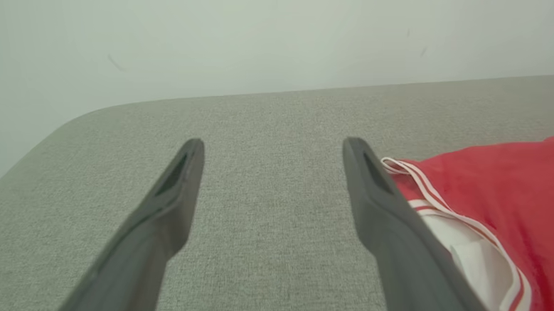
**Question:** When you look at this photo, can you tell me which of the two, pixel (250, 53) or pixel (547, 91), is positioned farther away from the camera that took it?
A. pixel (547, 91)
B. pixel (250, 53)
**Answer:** B

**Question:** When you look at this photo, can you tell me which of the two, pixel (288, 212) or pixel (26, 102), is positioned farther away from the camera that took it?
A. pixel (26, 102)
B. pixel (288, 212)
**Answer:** A

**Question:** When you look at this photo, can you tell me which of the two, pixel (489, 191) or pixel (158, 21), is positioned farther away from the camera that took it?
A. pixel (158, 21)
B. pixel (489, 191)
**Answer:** A

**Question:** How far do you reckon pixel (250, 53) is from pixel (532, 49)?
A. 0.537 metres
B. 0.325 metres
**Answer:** A

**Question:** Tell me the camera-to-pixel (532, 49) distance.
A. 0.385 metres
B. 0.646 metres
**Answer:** B

